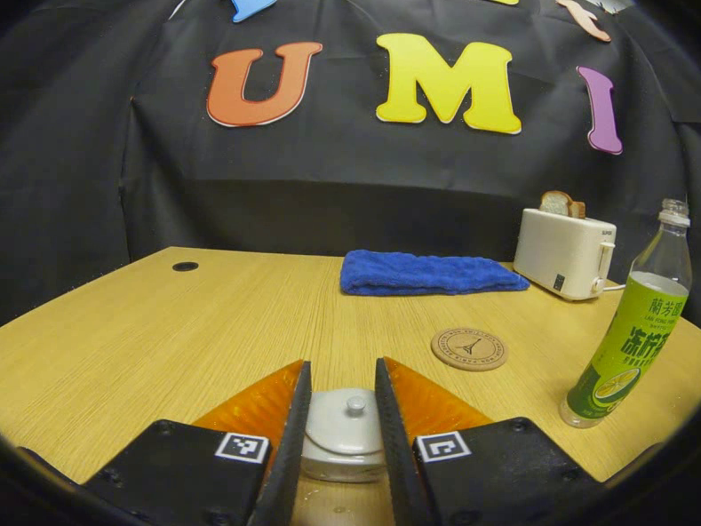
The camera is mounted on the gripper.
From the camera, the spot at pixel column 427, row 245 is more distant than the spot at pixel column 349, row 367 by 34.0 centimeters.
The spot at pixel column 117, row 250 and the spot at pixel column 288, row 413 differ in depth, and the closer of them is the spot at pixel column 288, row 413.
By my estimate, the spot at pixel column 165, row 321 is 28.8 centimeters from the camera.
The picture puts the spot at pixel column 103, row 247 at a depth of 54.8 centimeters.
